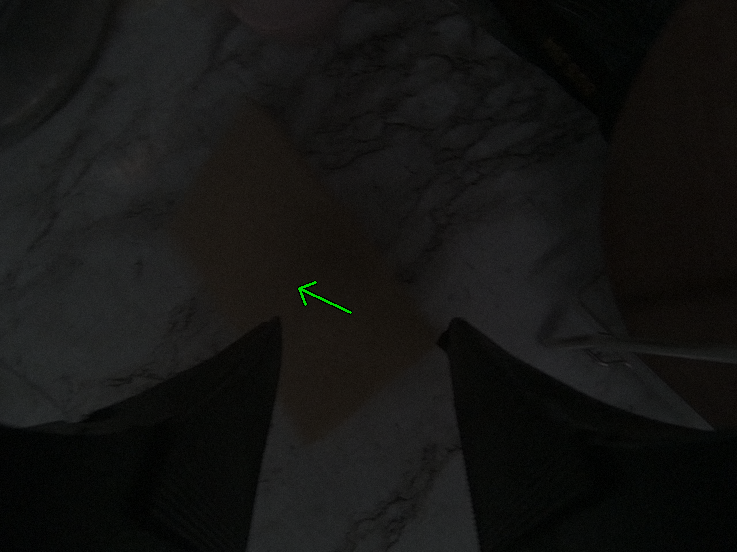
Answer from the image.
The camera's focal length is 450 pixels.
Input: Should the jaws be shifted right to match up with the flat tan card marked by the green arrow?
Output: No
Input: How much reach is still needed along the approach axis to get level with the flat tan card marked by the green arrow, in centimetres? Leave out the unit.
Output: 7
